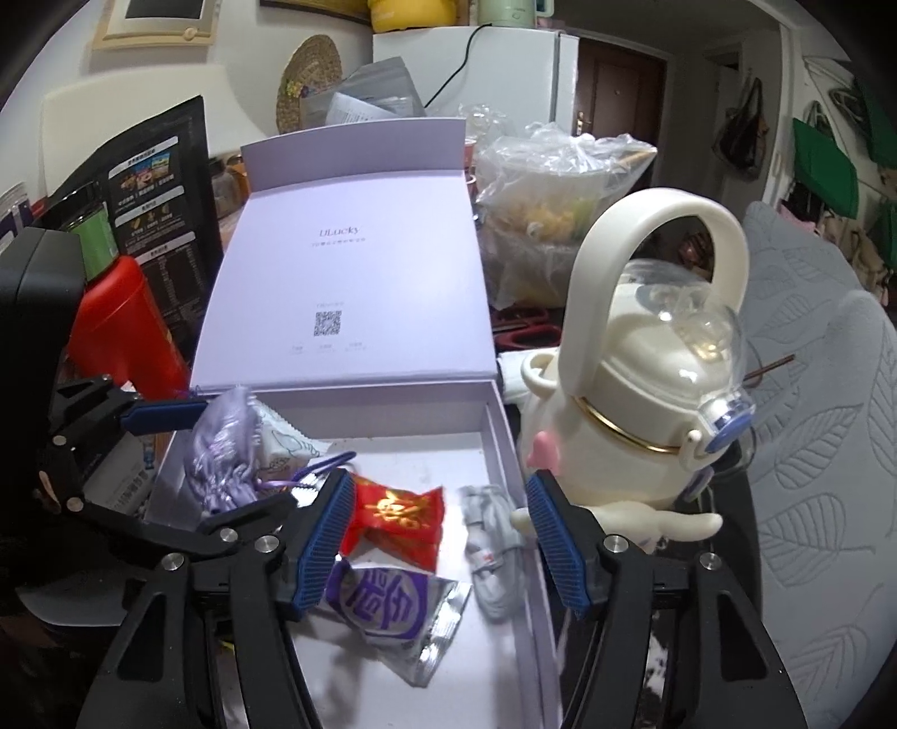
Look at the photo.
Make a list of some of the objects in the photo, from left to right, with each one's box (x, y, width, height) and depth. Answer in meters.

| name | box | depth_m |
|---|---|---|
| lavender gift box | [147, 118, 414, 611] | 0.235 |
| purple silver snack packet | [325, 558, 146, 130] | 0.136 |
| red candy wrapper | [340, 476, 105, 96] | 0.177 |
| clear plastic bag | [457, 104, 59, 59] | 0.462 |
| white coiled cable | [461, 485, 65, 137] | 0.193 |
| clear plastic bag | [477, 123, 179, 186] | 0.268 |
| red scissors | [491, 306, 71, 46] | 0.342 |

